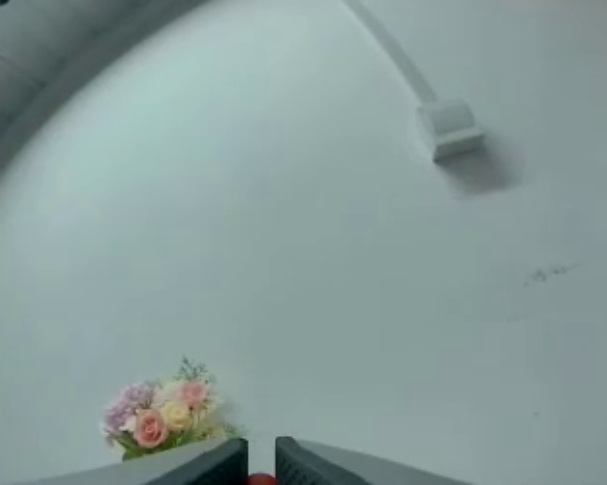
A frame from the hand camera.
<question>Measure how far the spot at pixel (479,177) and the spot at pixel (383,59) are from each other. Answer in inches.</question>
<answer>13.1 in</answer>
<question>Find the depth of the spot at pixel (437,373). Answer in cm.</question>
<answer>39.3 cm</answer>
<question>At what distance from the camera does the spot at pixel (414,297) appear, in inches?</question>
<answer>17.3 in</answer>
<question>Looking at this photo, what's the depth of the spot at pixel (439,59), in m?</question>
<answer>0.572 m</answer>
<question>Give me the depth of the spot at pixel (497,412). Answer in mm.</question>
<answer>353 mm</answer>
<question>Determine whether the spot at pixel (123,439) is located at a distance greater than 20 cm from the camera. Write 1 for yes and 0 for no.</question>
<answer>1</answer>
